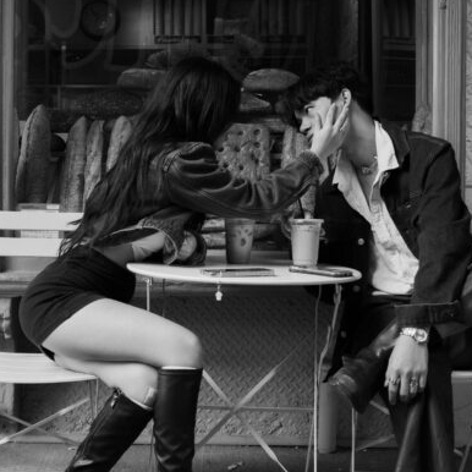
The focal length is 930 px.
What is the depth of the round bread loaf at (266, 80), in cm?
508.2
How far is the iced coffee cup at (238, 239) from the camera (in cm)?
324.0
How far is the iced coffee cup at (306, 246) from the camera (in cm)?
311.9
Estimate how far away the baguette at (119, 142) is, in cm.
469.9
